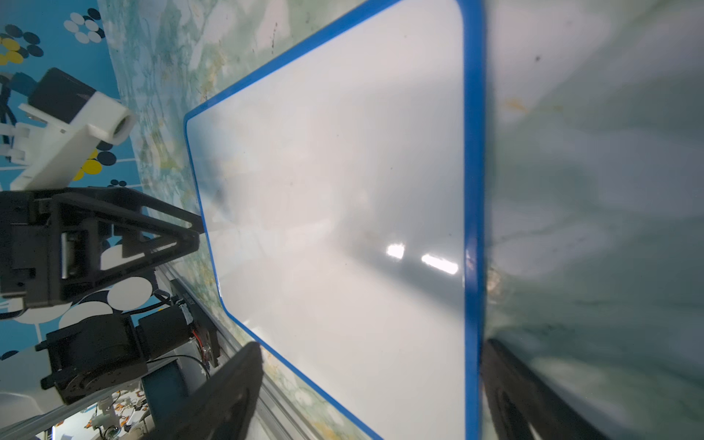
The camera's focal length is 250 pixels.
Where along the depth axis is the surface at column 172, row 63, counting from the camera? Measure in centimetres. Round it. About 24 cm.
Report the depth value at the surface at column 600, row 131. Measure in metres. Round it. About 0.06 m.
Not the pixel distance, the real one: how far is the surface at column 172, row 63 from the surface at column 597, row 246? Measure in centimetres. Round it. About 34 cm.
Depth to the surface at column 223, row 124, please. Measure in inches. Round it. About 8 in.
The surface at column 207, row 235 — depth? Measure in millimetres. About 268 mm.
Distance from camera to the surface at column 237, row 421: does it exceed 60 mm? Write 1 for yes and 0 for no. 1
